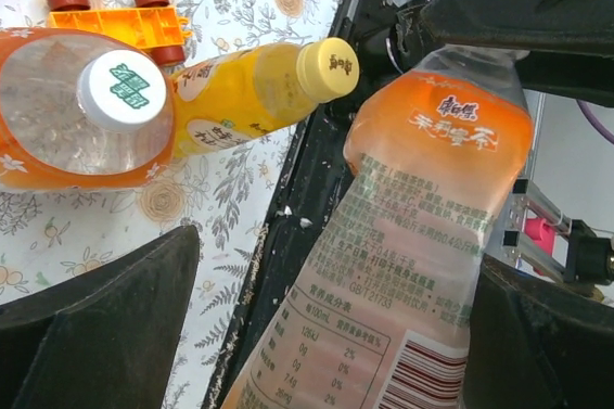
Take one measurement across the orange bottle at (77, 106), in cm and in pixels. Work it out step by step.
True span ≈ 7.4 cm
Opposite edges: (77, 30), (77, 187)
Span in pixels = 187 - 30 = 157 px
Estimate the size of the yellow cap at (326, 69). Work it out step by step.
True span ≈ 3.3 cm
Opposite edges: (298, 80), (356, 58)
Span in pixels = √((356 - 298)² + (80 - 58)²) = 62 px
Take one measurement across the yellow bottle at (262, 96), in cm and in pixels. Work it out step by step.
True span ≈ 4.8 cm
Opposite edges: (250, 50), (272, 131)
Span in pixels = √((272 - 250)² + (131 - 50)²) = 84 px
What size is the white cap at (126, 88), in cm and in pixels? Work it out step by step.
True span ≈ 3.2 cm
Opposite edges: (83, 110), (160, 71)
Span in pixels = √((160 - 83)² + (110 - 71)²) = 86 px
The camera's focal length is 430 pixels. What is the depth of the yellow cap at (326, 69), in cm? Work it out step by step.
Depth = focal length × true span / span in pixels = 430 × 3.3 / 62 = 22.9 cm
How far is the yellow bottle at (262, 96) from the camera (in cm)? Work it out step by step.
Depth = focal length × true span / span in pixels = 430 × 4.8 / 84 = 24.6 cm
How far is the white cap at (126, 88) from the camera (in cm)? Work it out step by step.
Depth = focal length × true span / span in pixels = 430 × 3.2 / 86 = 16.0 cm
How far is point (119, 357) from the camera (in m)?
0.093
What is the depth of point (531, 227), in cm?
87.7
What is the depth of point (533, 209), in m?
0.877
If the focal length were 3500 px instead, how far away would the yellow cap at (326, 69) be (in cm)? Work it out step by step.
Depth = focal length × true span / span in pixels = 3500 × 3.3 / 62 = 186.3 cm
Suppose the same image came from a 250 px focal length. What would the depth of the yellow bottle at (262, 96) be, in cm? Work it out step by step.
Depth = focal length × true span / span in pixels = 250 × 4.8 / 84 = 14.3 cm
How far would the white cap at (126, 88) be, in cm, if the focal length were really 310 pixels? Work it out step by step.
Depth = focal length × true span / span in pixels = 310 × 3.2 / 86 = 11.5 cm
